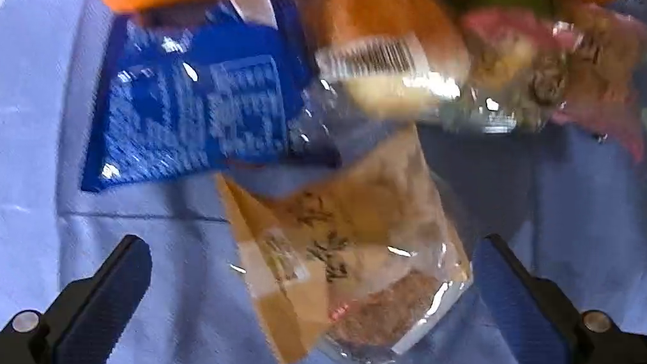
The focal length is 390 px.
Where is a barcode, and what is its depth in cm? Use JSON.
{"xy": [372, 56], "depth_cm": 13.7}
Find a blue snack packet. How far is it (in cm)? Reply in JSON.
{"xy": [212, 91], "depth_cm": 14.4}
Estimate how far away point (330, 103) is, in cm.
13.9
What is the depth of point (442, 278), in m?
0.127
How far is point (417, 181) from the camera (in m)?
0.135
